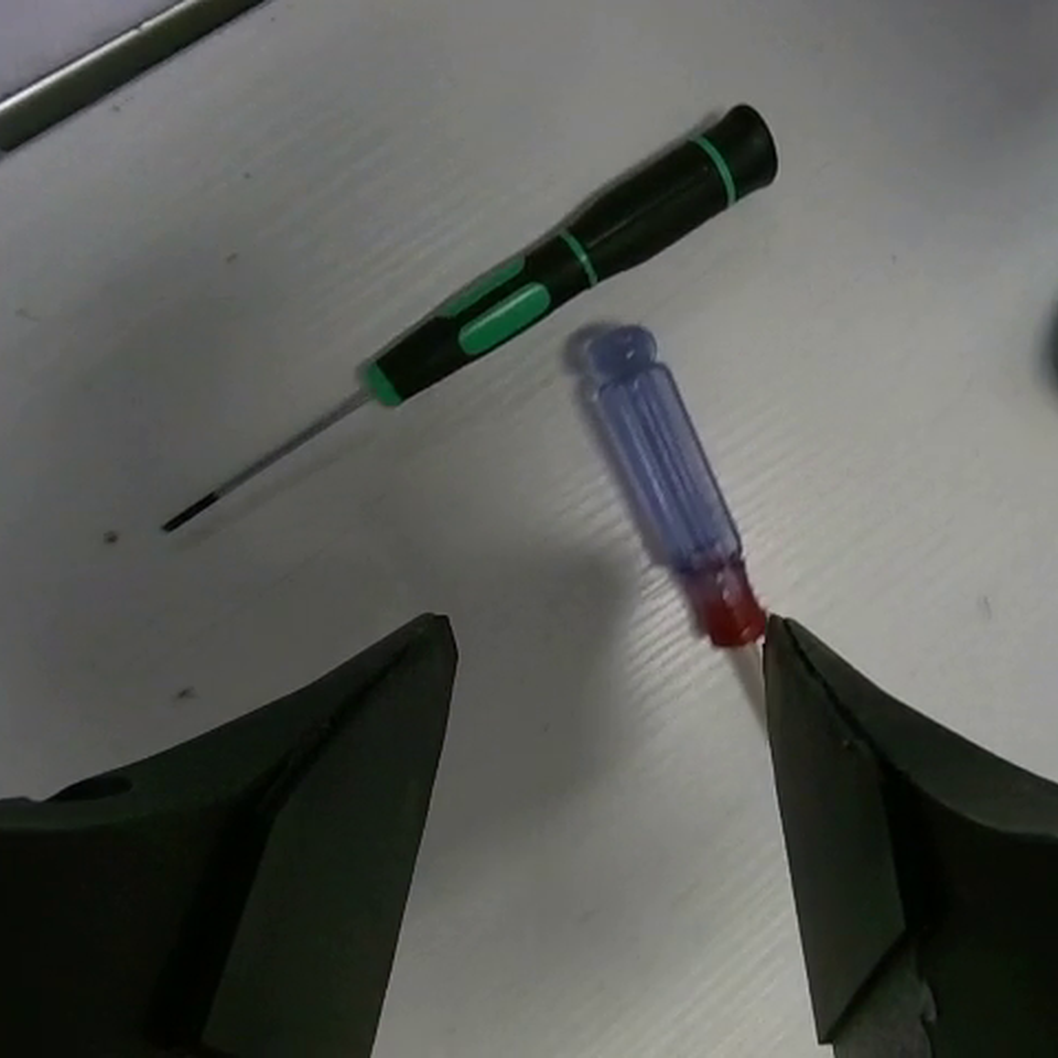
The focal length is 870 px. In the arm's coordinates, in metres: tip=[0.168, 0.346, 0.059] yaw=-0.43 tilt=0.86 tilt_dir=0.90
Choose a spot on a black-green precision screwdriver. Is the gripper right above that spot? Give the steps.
Black-green precision screwdriver: pixel (565, 261)
Going straight down, the gripper lands at: (557, 604)
Error right in the image ≈ -0.002 m
Error up in the image ≈ 0.072 m
Image right, in the arm's axes = (cos(yaw), sin(yaw)) = (cos(-0.43), sin(-0.43)) = (0.909, -0.417)
Image up, in the arm's axes = (-sin(yaw), cos(yaw)) = (0.417, 0.909)
Move = error right * image right + error up * image up = -0.002 * (0.909, -0.417) + 0.072 * (0.417, 0.909) = (0.028, 0.066) m
Goal = tip + move = (0.168, 0.346) + (0.028, 0.066) = (0.196, 0.412) m
Length of the move = sqrt(0.028^2 + 0.066^2) = 0.072 m
Lined up (within 0.02 m)? 0.072 >= 0.02, so no
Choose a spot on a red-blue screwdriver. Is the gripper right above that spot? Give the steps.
Red-blue screwdriver: pixel (660, 474)
Going straight down, the gripper lands at: (557, 604)
Error right in the image ≈ 0.020 m
Error up in the image ≈ 0.029 m
Image right, in the arm's axes = (cos(yaw), sin(yaw)) = (cos(-0.43), sin(-0.43)) = (0.909, -0.417)
Image up, in the arm's axes = (-sin(yaw), cos(yaw)) = (0.417, 0.909)
Move = error right * image right + error up * image up = 0.020 * (0.909, -0.417) + 0.029 * (0.417, 0.909) = (0.030, 0.018) m
Goal = tip + move = (0.168, 0.346) + (0.030, 0.018) = (0.198, 0.364) m
Length of the move = sqrt(0.030^2 + 0.018^2) = 0.035 m
Lined up (within 0.02 m)? 0.035 >= 0.02, so no
